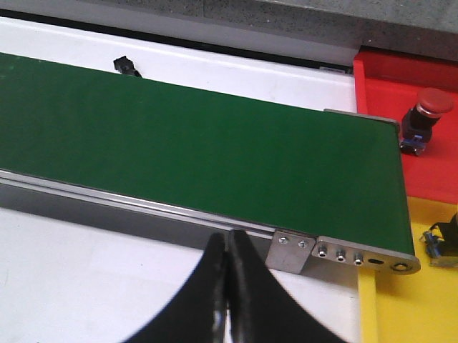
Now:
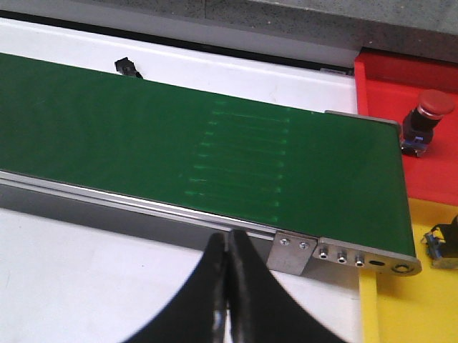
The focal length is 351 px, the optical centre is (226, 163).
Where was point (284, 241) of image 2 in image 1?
[283, 239]
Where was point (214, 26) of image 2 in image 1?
[213, 25]
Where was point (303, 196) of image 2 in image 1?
[303, 195]
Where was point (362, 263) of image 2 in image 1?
[361, 261]
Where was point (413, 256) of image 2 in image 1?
[412, 255]
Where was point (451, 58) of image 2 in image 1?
[450, 56]
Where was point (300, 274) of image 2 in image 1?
[299, 272]
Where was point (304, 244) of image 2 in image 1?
[303, 243]
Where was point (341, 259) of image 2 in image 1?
[340, 258]
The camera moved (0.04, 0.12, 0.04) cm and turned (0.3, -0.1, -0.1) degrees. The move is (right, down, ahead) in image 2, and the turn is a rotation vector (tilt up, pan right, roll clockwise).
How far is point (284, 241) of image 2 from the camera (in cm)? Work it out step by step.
Match in image 1: (283, 239)
Lens distortion: small
With the camera's turn undone = (283, 239) rotated by (-0.3, 0.1, 0.1) degrees = (284, 241)
Shift in x = 284 - 284 = 0 px, too small to triangulate
Depth ≈ 28.2 cm
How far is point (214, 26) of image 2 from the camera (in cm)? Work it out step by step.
Match in image 1: (213, 25)
Lens distortion: small
With the camera's turn undone = (213, 25) rotated by (-0.3, 0.1, 0.1) degrees = (214, 27)
Shift in y = 27 - 26 = 1 px, too small to triangulate
Depth ≈ 50.9 cm
